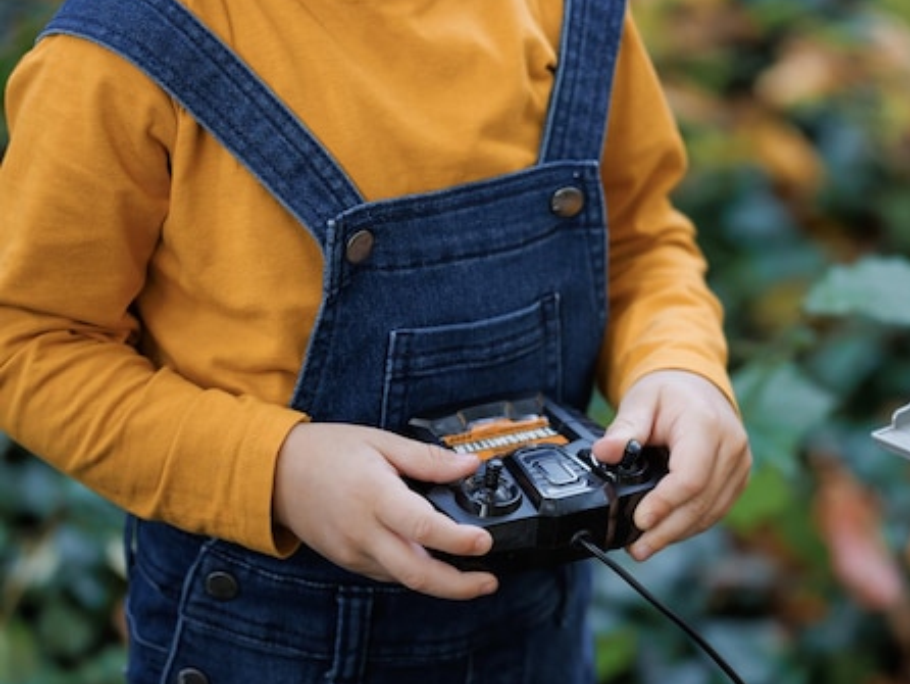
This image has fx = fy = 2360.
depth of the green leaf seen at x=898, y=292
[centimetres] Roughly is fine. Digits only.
141
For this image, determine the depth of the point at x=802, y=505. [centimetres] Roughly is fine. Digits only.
192
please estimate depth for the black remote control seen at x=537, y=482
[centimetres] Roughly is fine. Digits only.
105
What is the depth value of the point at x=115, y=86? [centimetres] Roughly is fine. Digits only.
106
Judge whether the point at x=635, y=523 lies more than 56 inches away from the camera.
no
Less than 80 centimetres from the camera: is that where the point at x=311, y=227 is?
no
